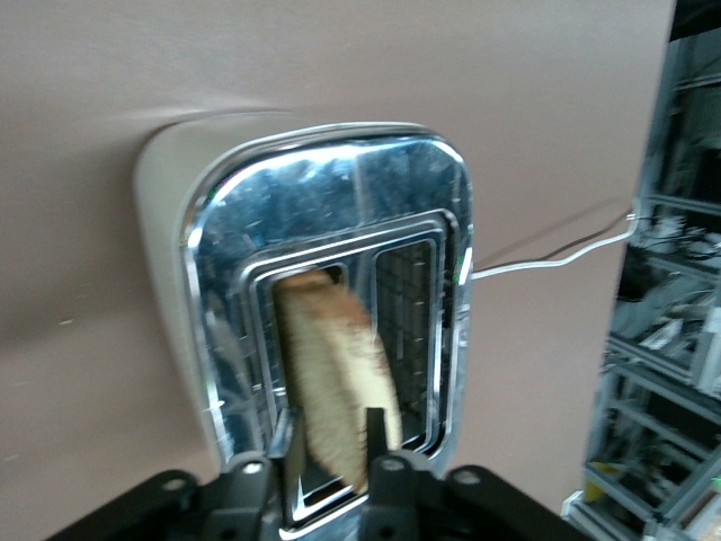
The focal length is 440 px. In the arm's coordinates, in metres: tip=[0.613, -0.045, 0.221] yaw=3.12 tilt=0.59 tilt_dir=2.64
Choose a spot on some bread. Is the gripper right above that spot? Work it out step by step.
Bread: at (334, 355)
Where the gripper would land: (293, 378)
Error right in the picture ≈ 0.014 m
Error up in the picture ≈ 0.015 m
Picture right, in the arm's axes = (cos(yaw), sin(yaw)) = (cos(3.12), sin(3.12)) = (-1.000, 0.022)
Picture up, in the arm's axes = (-sin(yaw), cos(yaw)) = (-0.022, -1.000)
Move = error right * picture right + error up * picture up = 0.014 * (-1.000, 0.022) + 0.015 * (-0.022, -1.000) = (-0.014, -0.015) m
New position = tip + move = (0.613, -0.045) + (-0.014, -0.015) = (0.599, -0.060) m
Length of the move = sqrt((-0.014)^2 + (-0.015)^2) = 0.021 m
Lined up (within 0.02 m)? 0.021 >= 0.02, so no
